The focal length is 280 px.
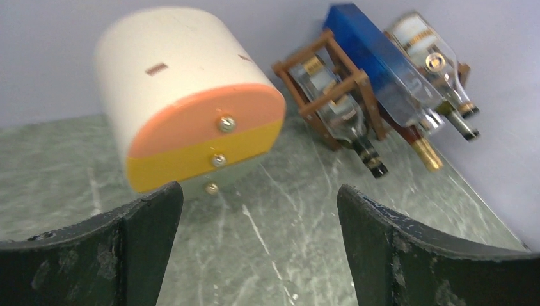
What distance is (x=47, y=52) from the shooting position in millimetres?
409

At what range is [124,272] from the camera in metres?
0.089

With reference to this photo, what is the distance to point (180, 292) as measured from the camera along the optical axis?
1.306 feet

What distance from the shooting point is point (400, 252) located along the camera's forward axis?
0.257 feet

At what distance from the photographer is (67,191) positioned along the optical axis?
0.430 metres

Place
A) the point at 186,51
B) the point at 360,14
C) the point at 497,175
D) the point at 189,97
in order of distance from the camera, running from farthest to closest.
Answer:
the point at 497,175 → the point at 360,14 → the point at 186,51 → the point at 189,97

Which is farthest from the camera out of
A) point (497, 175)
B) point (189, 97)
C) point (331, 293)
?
point (497, 175)

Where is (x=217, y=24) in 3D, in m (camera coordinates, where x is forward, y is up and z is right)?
(0.389, 0.182, -0.074)

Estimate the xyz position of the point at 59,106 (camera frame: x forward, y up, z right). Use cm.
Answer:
(48.0, 8.1, -37.0)

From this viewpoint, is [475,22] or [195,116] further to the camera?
[475,22]

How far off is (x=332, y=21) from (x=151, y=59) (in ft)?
1.261

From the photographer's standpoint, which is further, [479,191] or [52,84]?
[479,191]

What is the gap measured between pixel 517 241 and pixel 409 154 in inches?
12.54

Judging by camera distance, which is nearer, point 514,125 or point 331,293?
point 331,293

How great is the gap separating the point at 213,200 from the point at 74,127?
0.286 m

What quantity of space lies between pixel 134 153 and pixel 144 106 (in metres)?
0.054

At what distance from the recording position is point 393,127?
1.888 feet

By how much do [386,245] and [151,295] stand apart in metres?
0.092

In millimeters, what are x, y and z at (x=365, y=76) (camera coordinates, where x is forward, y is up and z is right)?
(439, 122, 151)

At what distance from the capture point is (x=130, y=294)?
0.092 metres

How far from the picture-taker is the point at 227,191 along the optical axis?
20.20 inches

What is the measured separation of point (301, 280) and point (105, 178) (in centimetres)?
36.8

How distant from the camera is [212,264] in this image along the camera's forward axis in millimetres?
433
